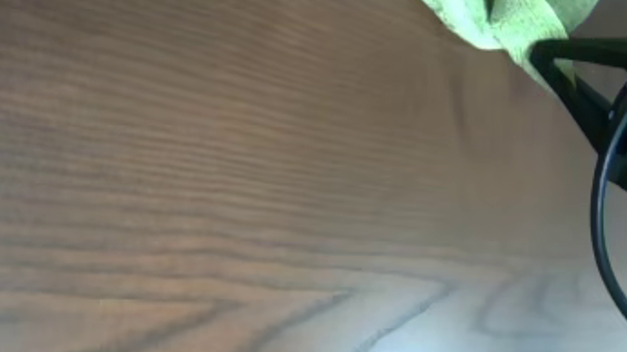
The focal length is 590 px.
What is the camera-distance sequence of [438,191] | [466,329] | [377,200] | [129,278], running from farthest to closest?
[466,329]
[438,191]
[377,200]
[129,278]

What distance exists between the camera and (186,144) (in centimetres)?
24.6

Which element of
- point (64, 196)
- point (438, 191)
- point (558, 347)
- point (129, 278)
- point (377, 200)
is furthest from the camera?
point (558, 347)

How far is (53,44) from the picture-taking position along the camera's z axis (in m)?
0.205

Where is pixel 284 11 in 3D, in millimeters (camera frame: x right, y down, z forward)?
(-13, -73, 269)

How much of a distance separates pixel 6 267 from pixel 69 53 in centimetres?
7.7

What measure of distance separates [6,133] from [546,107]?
0.389m

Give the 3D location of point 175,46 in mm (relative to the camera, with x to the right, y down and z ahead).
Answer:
(-53, -50, 235)

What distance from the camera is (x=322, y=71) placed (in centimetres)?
29.1

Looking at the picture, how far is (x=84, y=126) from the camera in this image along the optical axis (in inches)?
8.50

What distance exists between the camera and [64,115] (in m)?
0.210

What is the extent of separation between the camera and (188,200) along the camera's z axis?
251mm

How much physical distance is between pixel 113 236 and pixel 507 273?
33.5 cm

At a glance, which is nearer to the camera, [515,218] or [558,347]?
[515,218]

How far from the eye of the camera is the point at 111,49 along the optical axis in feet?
0.718

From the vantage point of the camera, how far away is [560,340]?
1.880ft

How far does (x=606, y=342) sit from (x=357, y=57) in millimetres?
553

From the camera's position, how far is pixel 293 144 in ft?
0.939

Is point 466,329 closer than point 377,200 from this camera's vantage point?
No

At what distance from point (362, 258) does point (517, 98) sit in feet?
0.597

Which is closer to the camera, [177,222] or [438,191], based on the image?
[177,222]

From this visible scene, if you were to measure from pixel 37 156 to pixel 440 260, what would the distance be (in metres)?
0.267

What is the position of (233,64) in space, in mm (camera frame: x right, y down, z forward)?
(-33, -47, 255)
